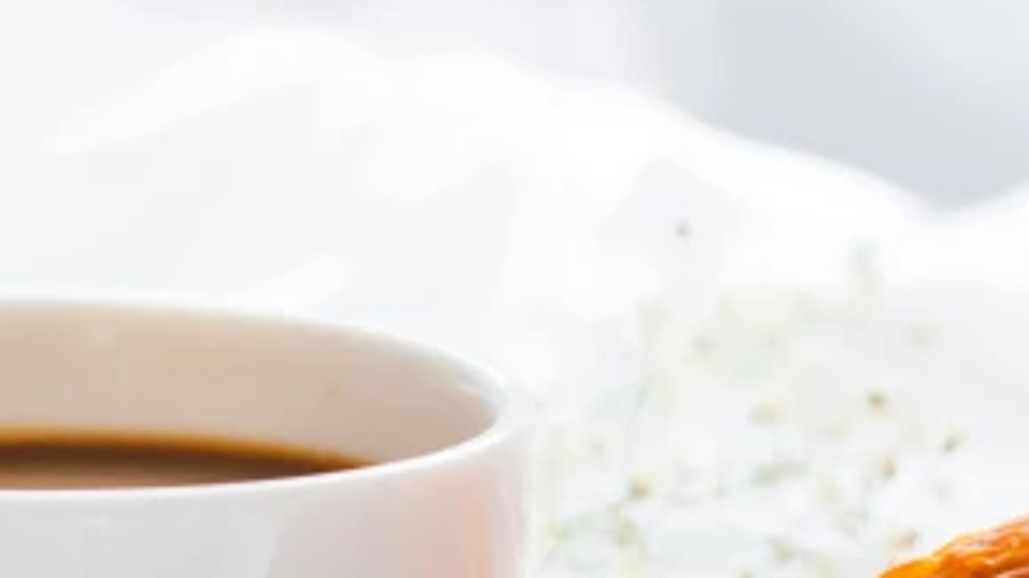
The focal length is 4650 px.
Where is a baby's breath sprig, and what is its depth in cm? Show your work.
Pixel: (740, 460)
Opposite edges: (544, 562), (929, 348)
Apparent span = sqrt((929 - 544)**2 + (562 - 348)**2) = 440 px
True span ~ 5.7 cm
Depth = focal length * true span / apparent span = 4650 * 5.7 / 440 = 60.2 cm
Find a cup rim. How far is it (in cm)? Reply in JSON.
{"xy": [22, 303], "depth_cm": 51.1}
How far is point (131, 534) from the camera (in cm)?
43.2
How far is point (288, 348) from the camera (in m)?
0.506
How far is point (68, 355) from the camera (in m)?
0.512
